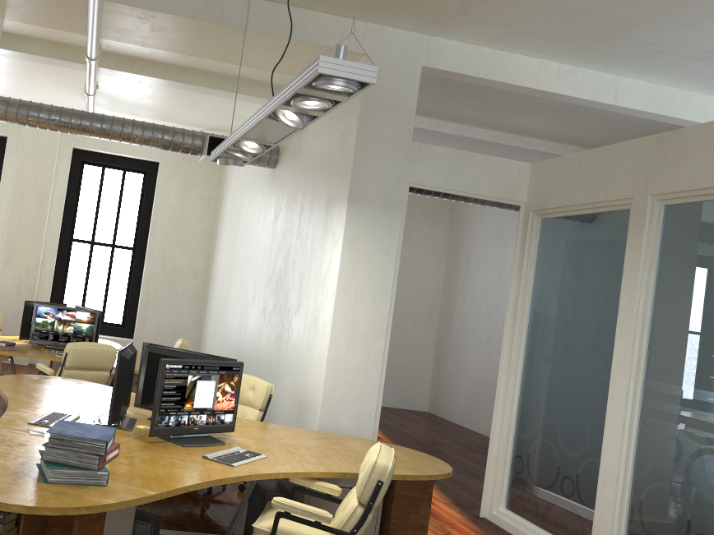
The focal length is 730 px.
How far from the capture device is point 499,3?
250 inches

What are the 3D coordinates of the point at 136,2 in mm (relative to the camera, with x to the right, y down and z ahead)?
(-1906, -2324, 6113)

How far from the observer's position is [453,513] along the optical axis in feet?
23.9

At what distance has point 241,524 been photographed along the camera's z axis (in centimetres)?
563

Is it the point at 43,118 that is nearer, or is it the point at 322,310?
the point at 322,310

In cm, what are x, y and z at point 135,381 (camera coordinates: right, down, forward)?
(-258, 135, 827)

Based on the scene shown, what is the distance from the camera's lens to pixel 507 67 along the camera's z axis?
7428 mm

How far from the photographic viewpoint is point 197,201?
43.2 feet

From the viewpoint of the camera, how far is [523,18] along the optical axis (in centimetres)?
661

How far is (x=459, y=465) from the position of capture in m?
9.78

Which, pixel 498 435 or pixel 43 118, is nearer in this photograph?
pixel 498 435

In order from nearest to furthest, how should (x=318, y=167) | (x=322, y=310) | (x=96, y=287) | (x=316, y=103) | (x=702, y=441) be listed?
(x=316, y=103)
(x=702, y=441)
(x=322, y=310)
(x=318, y=167)
(x=96, y=287)

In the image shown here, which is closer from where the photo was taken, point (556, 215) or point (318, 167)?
point (556, 215)

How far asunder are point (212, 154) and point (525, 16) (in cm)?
289

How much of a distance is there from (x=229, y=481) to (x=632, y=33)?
515 cm

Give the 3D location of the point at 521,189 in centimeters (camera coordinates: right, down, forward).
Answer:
(154, -75, 747)

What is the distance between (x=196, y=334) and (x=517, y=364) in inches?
288

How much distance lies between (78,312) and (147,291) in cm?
414

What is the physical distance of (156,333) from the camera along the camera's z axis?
12.9 m

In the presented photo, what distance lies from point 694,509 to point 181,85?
688 cm

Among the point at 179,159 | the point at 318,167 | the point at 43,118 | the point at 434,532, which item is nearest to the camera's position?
the point at 434,532

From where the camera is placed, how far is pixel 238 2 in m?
6.46

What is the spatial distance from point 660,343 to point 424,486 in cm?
203
